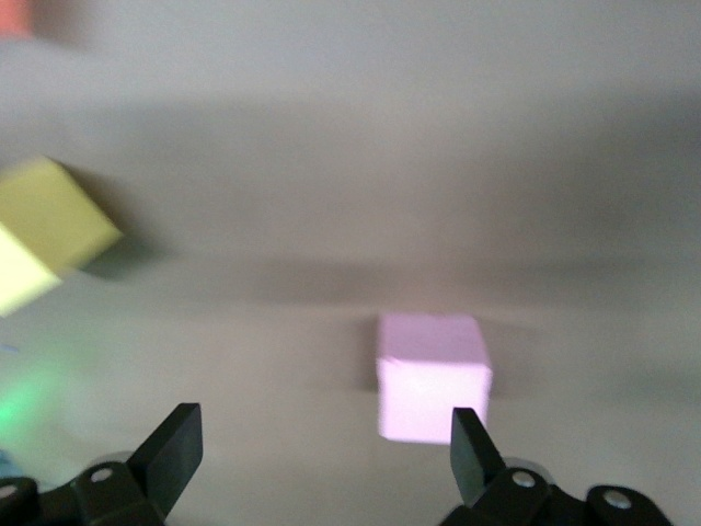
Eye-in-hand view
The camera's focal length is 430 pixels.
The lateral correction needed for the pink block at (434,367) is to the right.
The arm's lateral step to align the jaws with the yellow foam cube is 17.1 centimeters to the left.
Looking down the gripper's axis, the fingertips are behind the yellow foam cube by 9.8 centimeters.
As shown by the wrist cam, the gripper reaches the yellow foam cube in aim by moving up.
